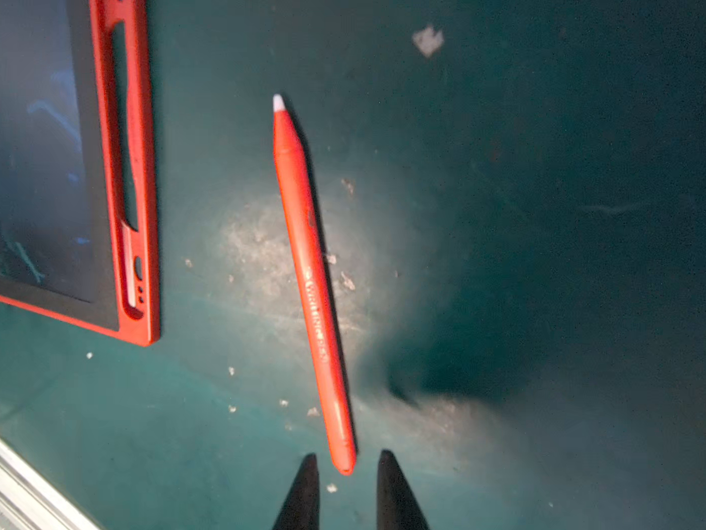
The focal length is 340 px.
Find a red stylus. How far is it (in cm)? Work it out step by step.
Position in the image: (288, 150)
Opposite edges: (277, 94), (349, 474)
Span in pixels = sqrt((349 - 277)^2 + (474 - 94)^2) = 387 px
Physical span: about 11.6 cm
Distance = focal length * physical span / span in pixels = 340 * 11.6 / 387 = 10.2 cm
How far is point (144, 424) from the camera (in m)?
0.150
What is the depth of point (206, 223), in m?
0.113
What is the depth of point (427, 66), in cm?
8.3
